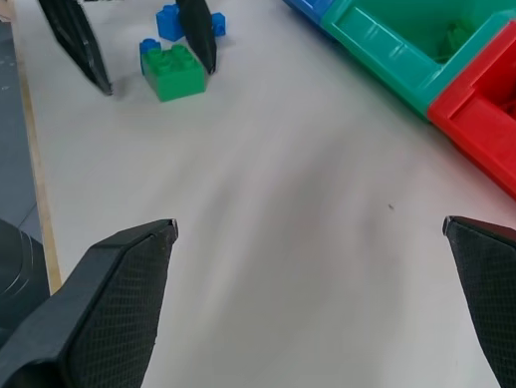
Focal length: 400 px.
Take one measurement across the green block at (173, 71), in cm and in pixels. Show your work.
Real size ≈ 3.3 cm
Endpoints: (168, 50), (180, 96)
Apparent size = √((180 − 168)² + (96 − 50)²) = 48 px
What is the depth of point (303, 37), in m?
0.33
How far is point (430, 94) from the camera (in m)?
0.24
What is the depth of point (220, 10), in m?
0.35
